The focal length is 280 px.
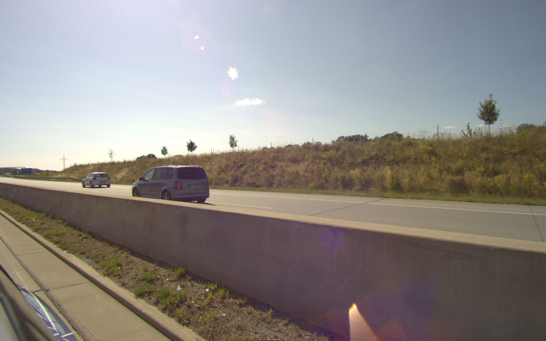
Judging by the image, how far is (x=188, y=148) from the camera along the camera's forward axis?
49099 mm

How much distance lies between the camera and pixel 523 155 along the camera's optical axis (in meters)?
15.4

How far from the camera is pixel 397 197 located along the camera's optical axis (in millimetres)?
13686

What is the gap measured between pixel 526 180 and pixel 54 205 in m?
20.1

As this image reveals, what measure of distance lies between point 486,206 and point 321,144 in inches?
635

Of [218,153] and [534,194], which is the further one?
[218,153]

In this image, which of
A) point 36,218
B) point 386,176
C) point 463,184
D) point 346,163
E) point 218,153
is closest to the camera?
point 36,218

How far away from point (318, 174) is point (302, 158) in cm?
418

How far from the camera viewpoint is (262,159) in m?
29.0

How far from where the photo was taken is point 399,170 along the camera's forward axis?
1852 cm

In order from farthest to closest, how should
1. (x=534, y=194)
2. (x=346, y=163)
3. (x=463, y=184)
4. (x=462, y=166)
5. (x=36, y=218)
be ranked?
1. (x=346, y=163)
2. (x=462, y=166)
3. (x=463, y=184)
4. (x=534, y=194)
5. (x=36, y=218)

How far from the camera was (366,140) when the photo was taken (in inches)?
894

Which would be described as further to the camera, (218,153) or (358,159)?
(218,153)

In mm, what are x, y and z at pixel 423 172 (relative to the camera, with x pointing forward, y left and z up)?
(17442, -9497, -192)

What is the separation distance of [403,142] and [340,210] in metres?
15.4

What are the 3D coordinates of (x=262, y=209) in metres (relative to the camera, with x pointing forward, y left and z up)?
(10.05, 0.24, -1.36)

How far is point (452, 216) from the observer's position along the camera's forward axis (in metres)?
7.87

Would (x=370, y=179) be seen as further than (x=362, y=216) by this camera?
Yes

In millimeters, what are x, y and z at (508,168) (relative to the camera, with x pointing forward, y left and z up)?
(14869, -12555, 59)

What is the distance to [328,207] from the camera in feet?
33.7

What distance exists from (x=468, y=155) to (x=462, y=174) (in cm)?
146

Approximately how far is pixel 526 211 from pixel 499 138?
35.1 feet

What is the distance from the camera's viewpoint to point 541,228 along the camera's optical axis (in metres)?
6.09
